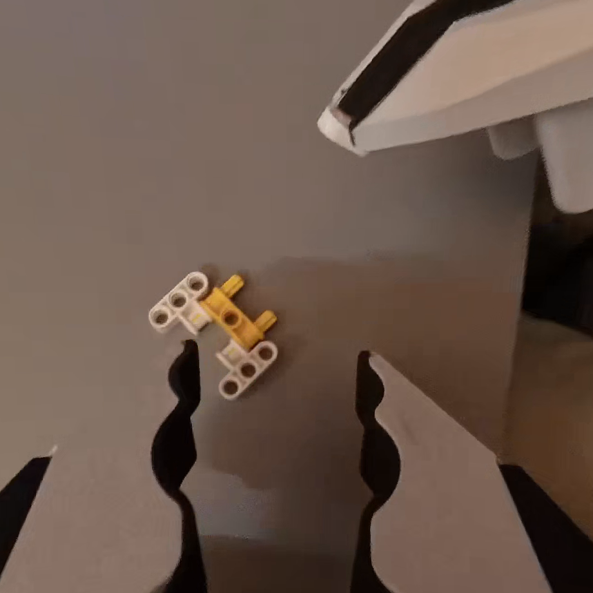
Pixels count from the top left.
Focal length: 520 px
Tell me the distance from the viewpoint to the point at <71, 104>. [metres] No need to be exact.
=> 0.20m.
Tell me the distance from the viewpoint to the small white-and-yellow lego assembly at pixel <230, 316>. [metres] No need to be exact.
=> 0.18m.
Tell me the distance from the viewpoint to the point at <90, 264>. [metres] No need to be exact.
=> 0.18m.
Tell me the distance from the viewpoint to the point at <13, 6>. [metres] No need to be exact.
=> 0.20m.
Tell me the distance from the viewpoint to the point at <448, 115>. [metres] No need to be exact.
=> 0.12m.
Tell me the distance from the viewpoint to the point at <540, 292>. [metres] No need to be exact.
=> 0.86m.
